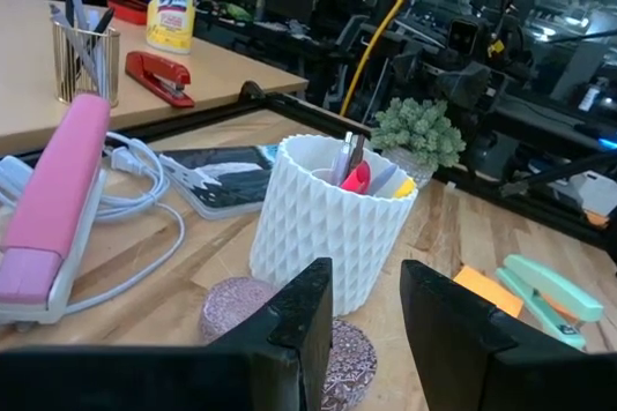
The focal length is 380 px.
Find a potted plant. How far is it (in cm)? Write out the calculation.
Position in the image: (417, 139)
Edge pixels: (390, 104), (452, 166)
Size in the image = √((452 − 390)² + (166 − 104)²) = 88 px
Real size ≈ 14.0 cm
Depth = focal length × real size ÷ size in the image = 380 × 14.0 ÷ 88 = 60.5 cm
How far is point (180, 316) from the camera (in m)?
0.276
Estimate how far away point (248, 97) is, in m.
0.796
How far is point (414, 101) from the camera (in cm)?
59.8
